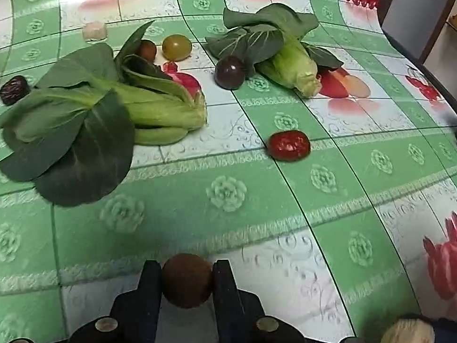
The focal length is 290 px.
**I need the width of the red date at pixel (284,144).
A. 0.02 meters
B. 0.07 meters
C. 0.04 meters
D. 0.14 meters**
A. 0.02 meters

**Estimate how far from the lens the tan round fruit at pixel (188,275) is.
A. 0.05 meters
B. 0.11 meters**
B. 0.11 meters

